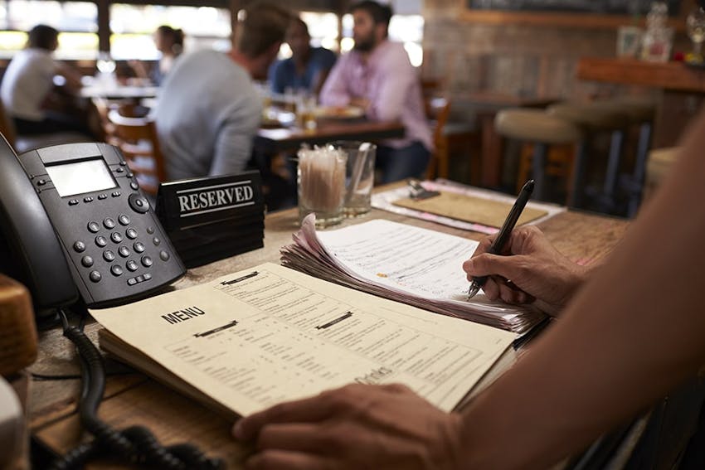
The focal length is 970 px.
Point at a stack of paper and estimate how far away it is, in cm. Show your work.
Position in the image: (401, 269)
Opposite edges: (294, 237), (542, 314)
Span in pixels = sqrt((542 - 294)**2 + (314 - 237)**2) = 260 px
Real span ~ 26.6 cm
Depth = focal length * real span / span in pixels = 970 * 26.6 / 260 = 99.2 cm
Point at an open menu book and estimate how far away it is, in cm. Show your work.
Position in the image: (299, 343)
Opposite edges: (100, 333), (512, 353)
Span in pixels = sqrt((512 - 100)**2 + (353 - 333)**2) = 412 px
Real span ~ 34.8 cm
Depth = focal length * real span / span in pixels = 970 * 34.8 / 412 = 81.9 cm
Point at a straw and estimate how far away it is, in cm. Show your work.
Position in the image: (357, 170)
Opposite edges: (347, 203), (367, 142)
Span in pixels = sqrt((367 - 347)**2 + (203 - 142)**2) = 64 px
Real span ~ 8.1 cm
Depth = focal length * real span / span in pixels = 970 * 8.1 / 64 = 122.8 cm
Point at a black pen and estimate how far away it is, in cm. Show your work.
Position in the image: (504, 233)
Opposite edges: (469, 299), (532, 180)
Span in pixels = sqrt((532 - 469)**2 + (299 - 180)**2) = 135 px
Real span ~ 13.6 cm
Depth = focal length * real span / span in pixels = 970 * 13.6 / 135 = 97.7 cm
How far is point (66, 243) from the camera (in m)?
0.87
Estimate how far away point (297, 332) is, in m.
0.83
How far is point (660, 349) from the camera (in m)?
0.67
